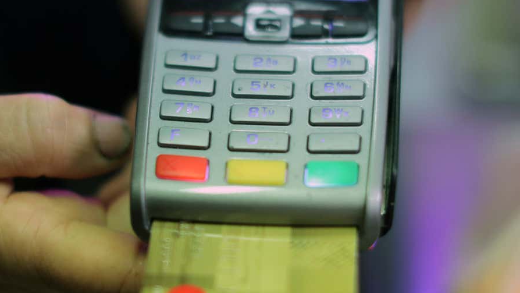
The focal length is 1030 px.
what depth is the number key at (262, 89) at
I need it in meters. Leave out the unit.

0.313

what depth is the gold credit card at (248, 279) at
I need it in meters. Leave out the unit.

0.283

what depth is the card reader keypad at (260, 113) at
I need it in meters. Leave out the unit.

0.309

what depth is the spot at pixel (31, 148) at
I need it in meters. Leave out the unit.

0.305

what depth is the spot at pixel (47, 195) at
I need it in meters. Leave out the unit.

0.319

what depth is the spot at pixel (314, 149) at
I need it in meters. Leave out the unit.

0.302

